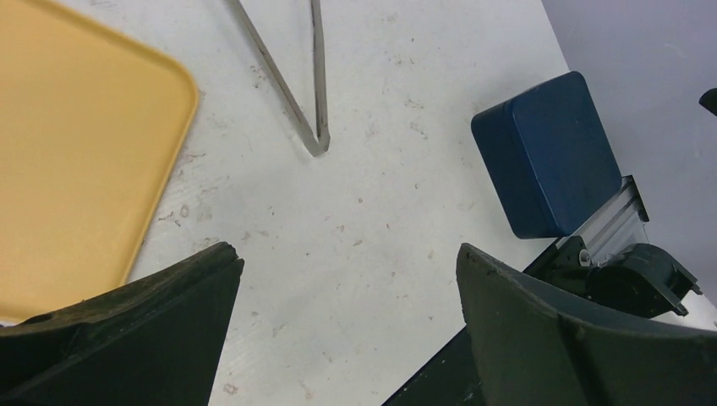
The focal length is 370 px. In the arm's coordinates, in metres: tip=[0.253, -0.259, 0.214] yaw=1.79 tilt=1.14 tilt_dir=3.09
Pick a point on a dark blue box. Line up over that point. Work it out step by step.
Dark blue box: at (539, 134)
Where the gripper would land: (239, 261)
Error right in the image ≈ 0.334 m
Error up in the image ≈ 0.161 m
Image right, in the arm's axes = (cos(yaw), sin(yaw)) = (cos(1.79), sin(1.79)) = (-0.217, 0.976)
Image up, in the arm's axes = (-sin(yaw), cos(yaw)) = (-0.976, -0.217)
Move = error right · image right + error up · image up = 0.334 · (-0.217, 0.976) + 0.161 · (-0.976, -0.217) = (-0.230, 0.291) m
New position = tip + move = (0.253, -0.259) + (-0.230, 0.291) = (0.023, 0.032) m
Distance to move = √((-0.230)² + 0.291²) = 0.371 m
Already lined up (within 0.02 m)? 0.371 ≥ 0.02, so no
